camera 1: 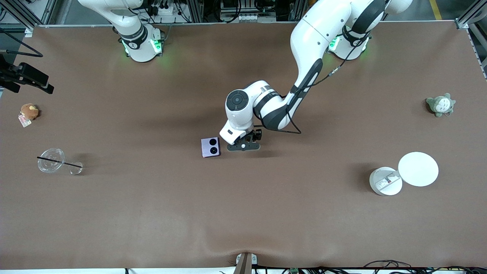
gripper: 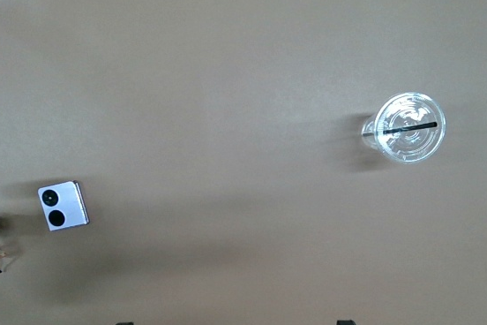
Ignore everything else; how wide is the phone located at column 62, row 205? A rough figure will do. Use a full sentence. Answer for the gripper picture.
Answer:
The phone located at column 62, row 205 has a width of 0.08m.
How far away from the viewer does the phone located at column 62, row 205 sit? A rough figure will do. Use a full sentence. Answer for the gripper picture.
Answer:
The scene depth at the phone located at column 62, row 205 is 0.64m.
